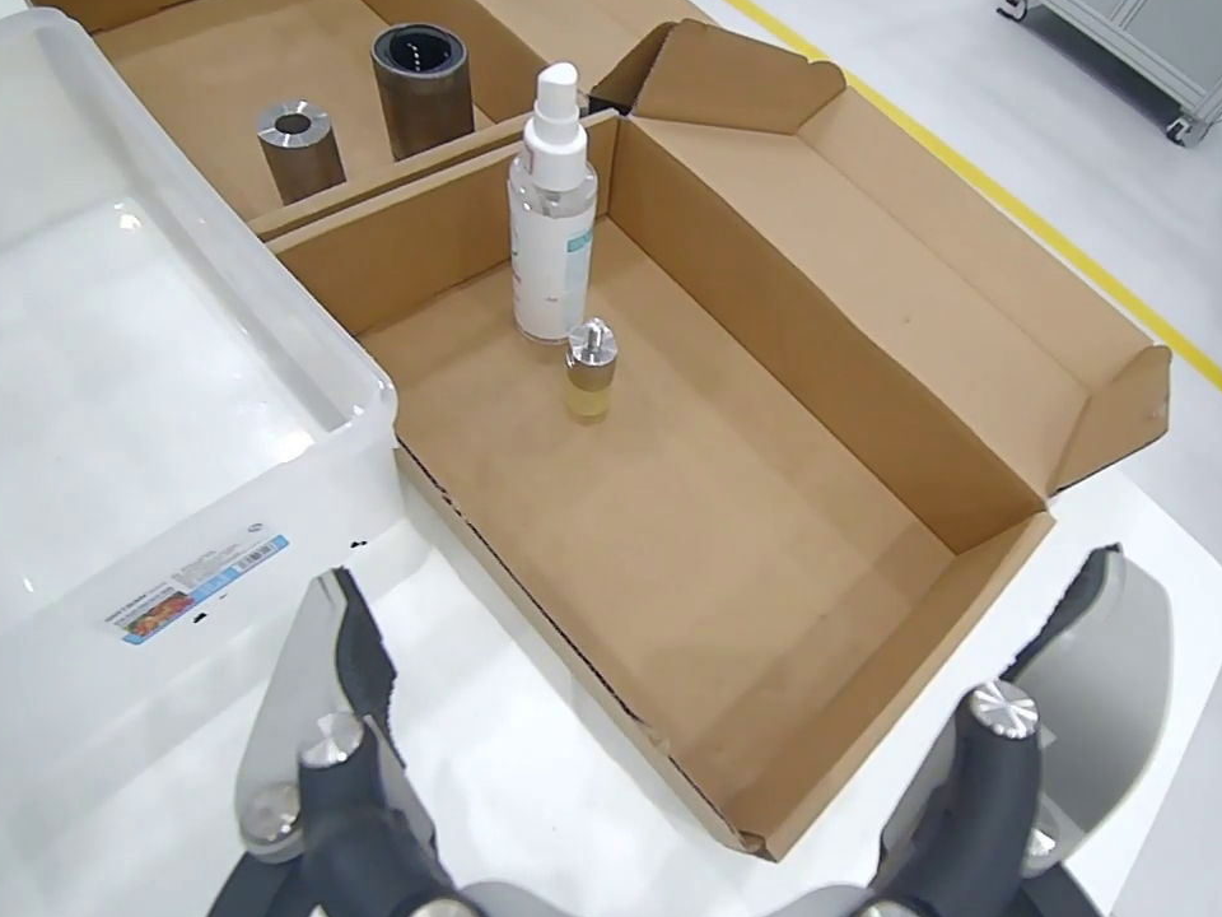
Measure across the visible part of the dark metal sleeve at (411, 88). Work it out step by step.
Real span ≈ 5.1 cm
Edges: (380, 96), (469, 76)
Apparent span = √((469 - 380)² + (96 - 76)²) = 91 px
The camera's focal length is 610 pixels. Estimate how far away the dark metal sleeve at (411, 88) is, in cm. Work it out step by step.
Depth = focal length × real span / apparent span = 610 × 5.1 / 91 = 34.2 cm
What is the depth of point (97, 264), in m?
0.316
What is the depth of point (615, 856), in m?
0.262
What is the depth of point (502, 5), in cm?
37.4
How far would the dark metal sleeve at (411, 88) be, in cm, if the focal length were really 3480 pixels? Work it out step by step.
Depth = focal length × real span / apparent span = 3480 × 5.1 / 91 = 195.0 cm
